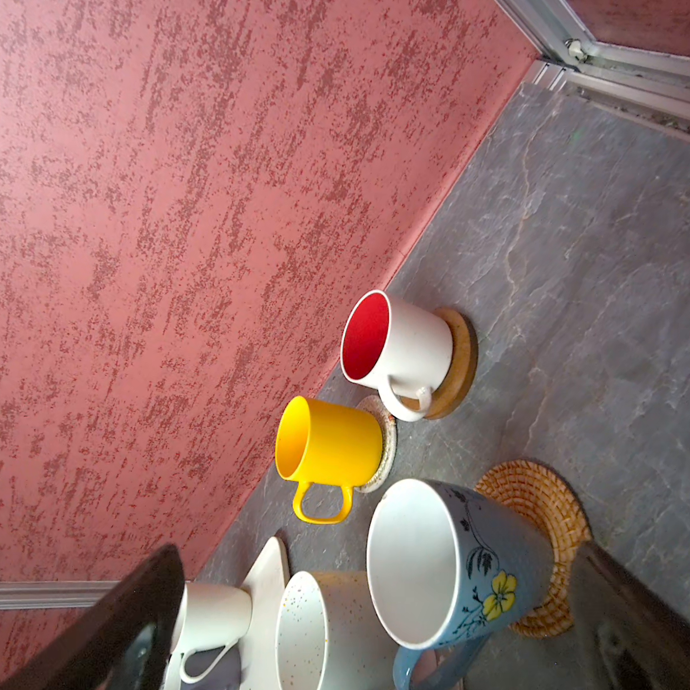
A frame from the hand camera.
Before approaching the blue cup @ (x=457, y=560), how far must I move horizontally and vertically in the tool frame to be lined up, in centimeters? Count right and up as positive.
[4.6, -9.2]

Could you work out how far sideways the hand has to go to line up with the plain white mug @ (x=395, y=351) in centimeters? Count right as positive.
2.5

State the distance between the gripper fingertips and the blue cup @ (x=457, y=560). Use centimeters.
12.4

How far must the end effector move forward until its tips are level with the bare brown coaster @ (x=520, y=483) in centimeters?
15.8

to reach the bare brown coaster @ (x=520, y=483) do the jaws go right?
yes

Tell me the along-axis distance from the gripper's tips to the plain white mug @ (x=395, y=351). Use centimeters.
24.0

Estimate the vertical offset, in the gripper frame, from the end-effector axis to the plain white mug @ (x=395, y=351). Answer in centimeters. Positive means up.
-7.2

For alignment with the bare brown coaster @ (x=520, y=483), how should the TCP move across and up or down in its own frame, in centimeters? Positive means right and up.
[11.6, -13.4]

